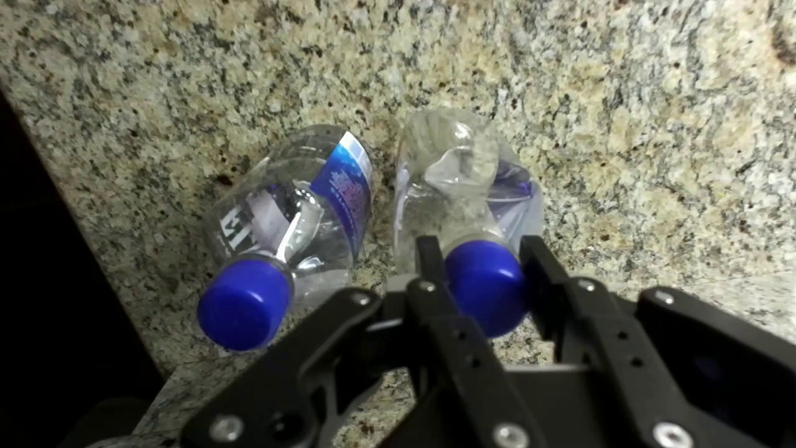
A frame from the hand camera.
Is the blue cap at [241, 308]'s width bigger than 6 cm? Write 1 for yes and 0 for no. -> 0
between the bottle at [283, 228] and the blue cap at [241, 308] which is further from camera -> bottle
